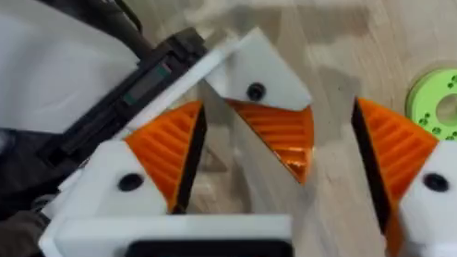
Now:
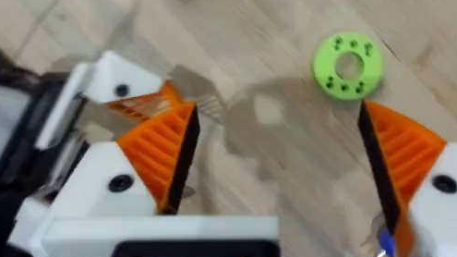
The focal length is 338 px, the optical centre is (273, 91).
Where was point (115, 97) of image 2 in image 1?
[246, 98]
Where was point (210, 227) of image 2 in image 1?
on the gripper
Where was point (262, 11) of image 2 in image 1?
[385, 6]
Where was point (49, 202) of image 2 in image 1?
hidden
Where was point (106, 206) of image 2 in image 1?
on the gripper
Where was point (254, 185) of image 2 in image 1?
[291, 187]
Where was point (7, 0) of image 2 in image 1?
out of view
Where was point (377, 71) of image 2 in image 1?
out of view
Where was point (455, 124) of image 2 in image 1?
out of view
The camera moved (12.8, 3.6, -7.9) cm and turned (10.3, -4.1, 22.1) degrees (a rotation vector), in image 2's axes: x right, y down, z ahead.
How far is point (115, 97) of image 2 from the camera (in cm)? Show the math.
Match in image 1: (246, 98)
Lens distortion: small
With the camera's turn undone = (246, 98) rotated by (-10.3, 4.1, -22.1) degrees = (286, 163)
Disparity in x = 286 - 115 = 171 px
Pixels from centre = 286 - 273 = 13 px
Depth = (focal length * move right - pixels from centre * move ahead) / disparity = (338 * 12.8 - 13 * (-7.9)) / 171 = (4326.4 - (-102.7)) / 171 = 4429.1 / 171 = 25.9 cm
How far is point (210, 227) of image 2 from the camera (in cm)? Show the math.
Match in image 1: it moves with the camera, so can't triangulate
Depth by eye ≈ 10.2 cm
